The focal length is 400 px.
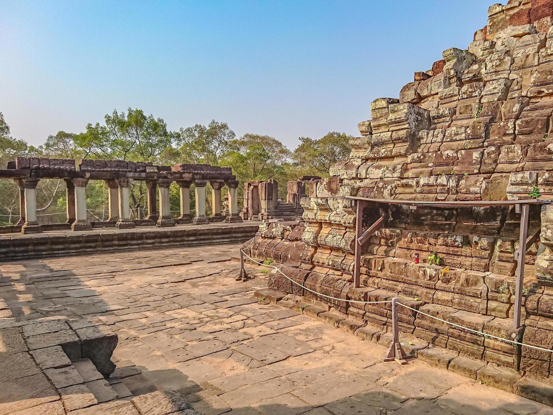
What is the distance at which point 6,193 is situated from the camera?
32778mm

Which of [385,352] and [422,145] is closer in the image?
[385,352]

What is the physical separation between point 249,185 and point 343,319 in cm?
1917

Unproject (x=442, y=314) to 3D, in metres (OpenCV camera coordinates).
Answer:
(1.84, 1.19, 4.36)

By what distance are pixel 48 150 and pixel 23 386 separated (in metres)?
42.6

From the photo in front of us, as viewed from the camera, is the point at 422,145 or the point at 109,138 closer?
the point at 422,145

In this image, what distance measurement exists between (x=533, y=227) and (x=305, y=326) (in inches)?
122

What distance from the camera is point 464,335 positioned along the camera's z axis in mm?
4085

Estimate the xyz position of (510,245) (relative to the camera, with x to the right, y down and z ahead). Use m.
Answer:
(2.59, 0.42, 4.33)

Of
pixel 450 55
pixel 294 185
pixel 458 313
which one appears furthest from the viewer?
pixel 294 185

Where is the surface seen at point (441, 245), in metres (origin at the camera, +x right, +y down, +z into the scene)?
(2.10, 0.49, 5.02)

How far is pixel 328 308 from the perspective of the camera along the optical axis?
590 centimetres

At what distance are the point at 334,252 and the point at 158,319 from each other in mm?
2875

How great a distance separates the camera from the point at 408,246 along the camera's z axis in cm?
544

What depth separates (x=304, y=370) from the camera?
13.8 ft

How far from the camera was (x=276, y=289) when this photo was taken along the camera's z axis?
7009mm

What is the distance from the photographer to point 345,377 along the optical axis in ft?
13.1

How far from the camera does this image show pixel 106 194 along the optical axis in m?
32.8

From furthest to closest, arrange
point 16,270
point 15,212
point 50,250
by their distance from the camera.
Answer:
point 15,212 > point 50,250 > point 16,270

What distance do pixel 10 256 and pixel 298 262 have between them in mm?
9581

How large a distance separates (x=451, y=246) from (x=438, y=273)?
1.29ft

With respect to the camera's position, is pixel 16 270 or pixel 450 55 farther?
pixel 16 270

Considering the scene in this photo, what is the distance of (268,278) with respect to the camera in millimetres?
7393
